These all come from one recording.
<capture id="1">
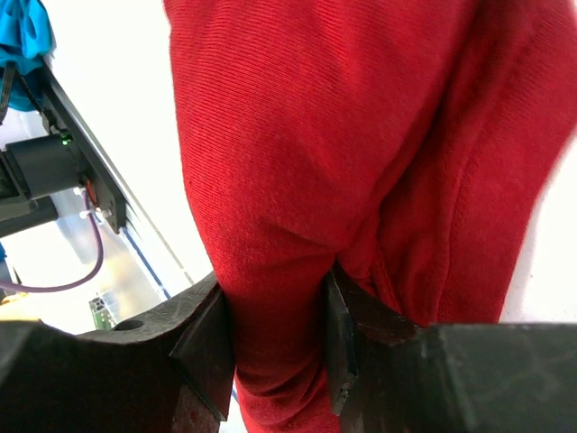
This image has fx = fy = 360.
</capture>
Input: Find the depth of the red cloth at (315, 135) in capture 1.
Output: 85mm.
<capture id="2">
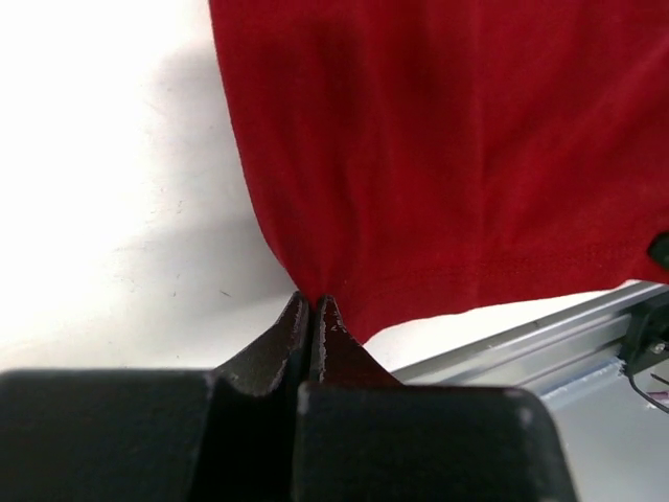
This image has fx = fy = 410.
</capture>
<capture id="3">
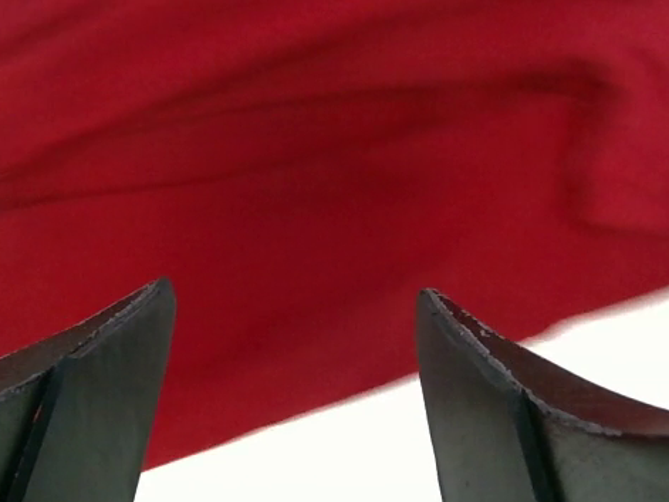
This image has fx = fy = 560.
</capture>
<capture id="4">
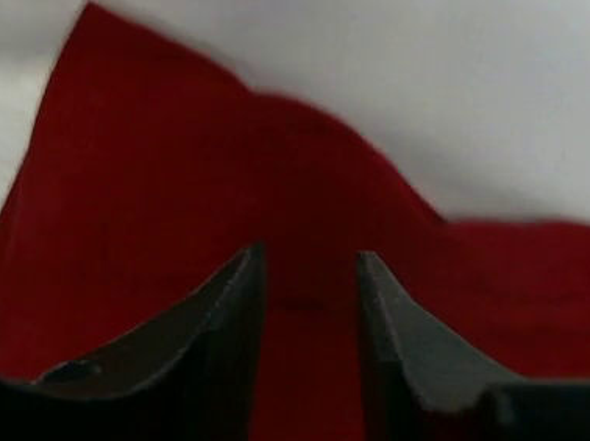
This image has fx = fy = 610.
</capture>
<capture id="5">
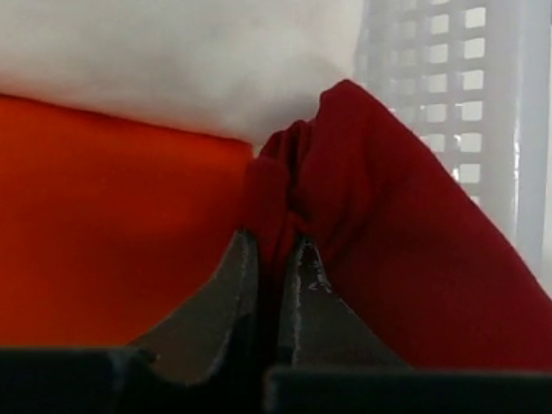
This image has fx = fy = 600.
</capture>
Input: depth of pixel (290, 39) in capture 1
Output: 77mm.
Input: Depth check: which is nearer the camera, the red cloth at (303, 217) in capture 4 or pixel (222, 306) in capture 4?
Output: Pixel (222, 306) in capture 4.
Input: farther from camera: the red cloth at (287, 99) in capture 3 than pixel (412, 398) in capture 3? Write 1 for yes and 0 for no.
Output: 0
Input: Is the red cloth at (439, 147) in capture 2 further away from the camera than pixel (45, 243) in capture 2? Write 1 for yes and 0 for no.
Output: 1
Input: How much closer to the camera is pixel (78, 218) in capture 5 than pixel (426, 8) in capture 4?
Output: 45mm.
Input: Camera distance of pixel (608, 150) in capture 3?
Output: 306mm.
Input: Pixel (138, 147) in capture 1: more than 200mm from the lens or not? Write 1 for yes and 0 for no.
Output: 1
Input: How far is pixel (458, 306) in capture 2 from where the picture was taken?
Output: 202mm.
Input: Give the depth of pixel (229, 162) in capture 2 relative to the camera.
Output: 152mm.
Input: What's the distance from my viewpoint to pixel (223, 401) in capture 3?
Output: 265mm.
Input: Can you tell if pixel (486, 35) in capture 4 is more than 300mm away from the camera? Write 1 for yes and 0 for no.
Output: 0
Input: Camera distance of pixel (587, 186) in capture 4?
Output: 238mm.
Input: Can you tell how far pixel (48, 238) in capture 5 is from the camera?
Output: 160mm.
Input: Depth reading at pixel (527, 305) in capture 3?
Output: 312mm.
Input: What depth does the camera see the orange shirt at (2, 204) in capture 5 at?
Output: 157mm.
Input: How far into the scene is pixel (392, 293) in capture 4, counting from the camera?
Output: 111mm.
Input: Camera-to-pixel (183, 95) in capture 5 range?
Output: 171mm.
